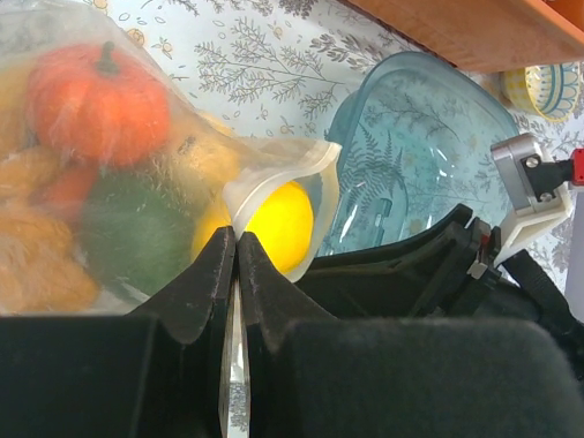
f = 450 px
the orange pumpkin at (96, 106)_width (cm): 8.1
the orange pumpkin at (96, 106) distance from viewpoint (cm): 25.0
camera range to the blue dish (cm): 53.0
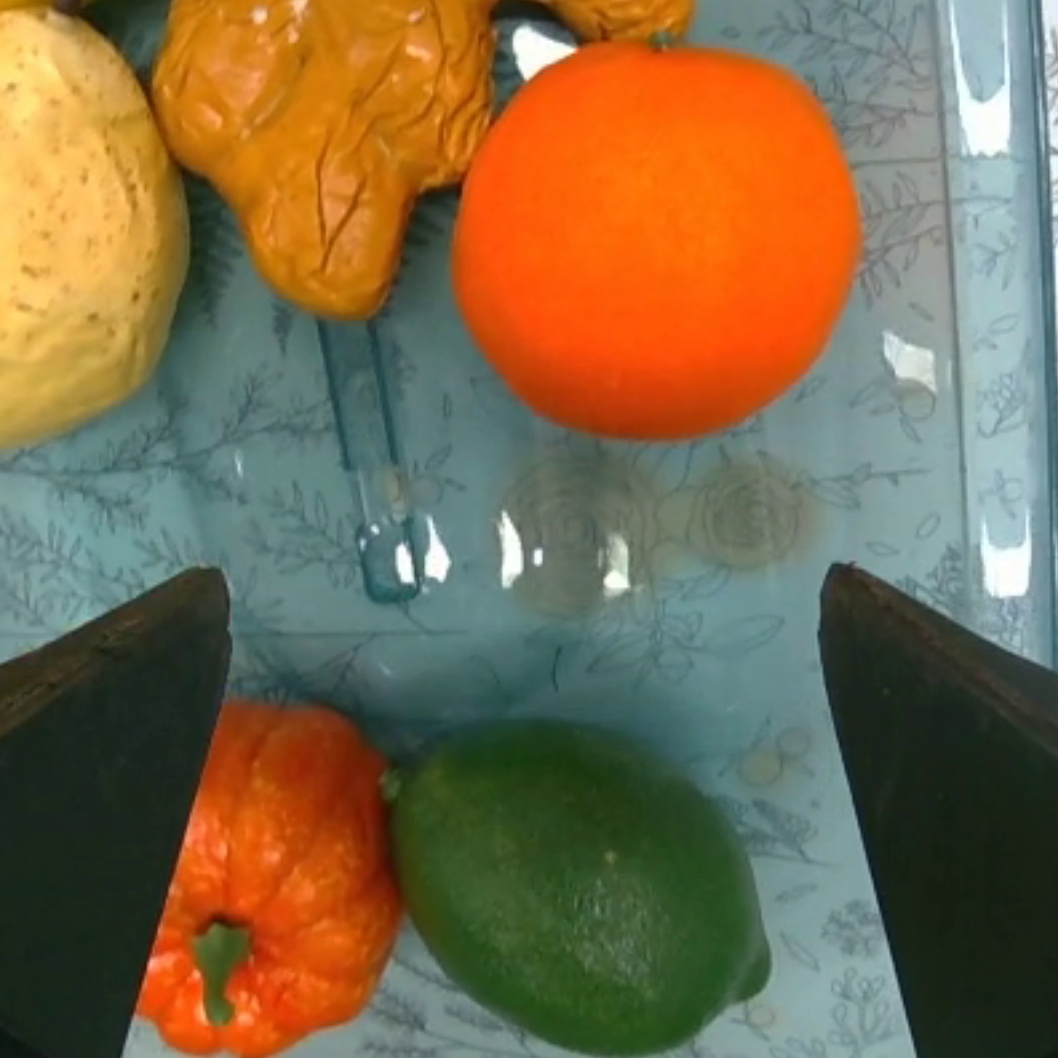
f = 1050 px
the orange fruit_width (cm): 7.1
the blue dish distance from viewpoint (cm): 26.0
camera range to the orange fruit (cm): 16.7
